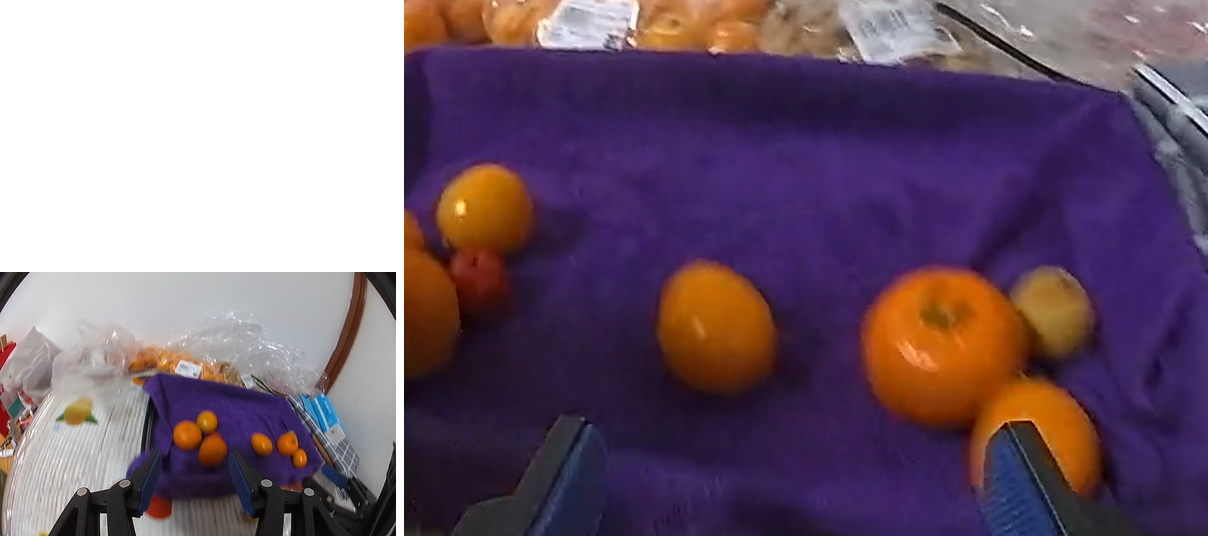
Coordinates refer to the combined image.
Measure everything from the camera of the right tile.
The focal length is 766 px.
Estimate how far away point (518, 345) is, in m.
0.227
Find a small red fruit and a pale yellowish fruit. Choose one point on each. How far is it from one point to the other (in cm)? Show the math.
Small red fruit: at (478, 277), depth ~ 22.8 cm
Pale yellowish fruit: at (1050, 310), depth ~ 21.0 cm
Gap in the image plane ~ 17.4 cm
Depth gap = 22.8 - 21.0 = 1.8 cm
Straight-line distance = sqrt(gap in the image plane**2 + depth gap**2) = sqrt(17.4**2 + 1.8**2) = 17.5 cm
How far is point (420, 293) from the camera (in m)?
0.202
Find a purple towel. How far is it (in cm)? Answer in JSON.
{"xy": [780, 152], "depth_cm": 31.3}
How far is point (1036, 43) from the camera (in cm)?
33.9
